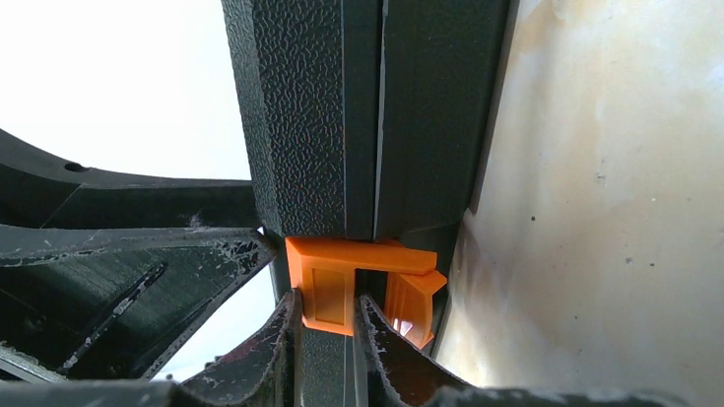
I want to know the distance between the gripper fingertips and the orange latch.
Something like 2.6 centimeters.

